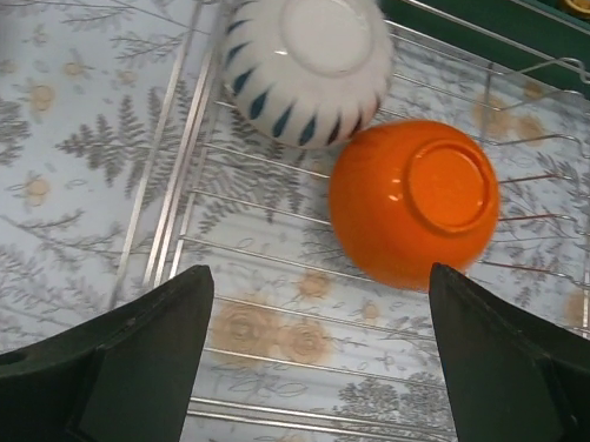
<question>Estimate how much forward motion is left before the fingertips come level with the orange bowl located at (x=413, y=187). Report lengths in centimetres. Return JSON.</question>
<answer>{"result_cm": 9.5}</answer>
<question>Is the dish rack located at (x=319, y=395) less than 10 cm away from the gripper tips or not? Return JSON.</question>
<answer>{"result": false}</answer>
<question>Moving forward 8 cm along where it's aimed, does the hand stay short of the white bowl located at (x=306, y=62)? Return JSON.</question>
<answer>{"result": true}</answer>
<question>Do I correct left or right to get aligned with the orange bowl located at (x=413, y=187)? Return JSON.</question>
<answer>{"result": "right"}</answer>
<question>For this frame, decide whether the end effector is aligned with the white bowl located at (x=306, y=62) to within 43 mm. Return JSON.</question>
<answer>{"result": true}</answer>
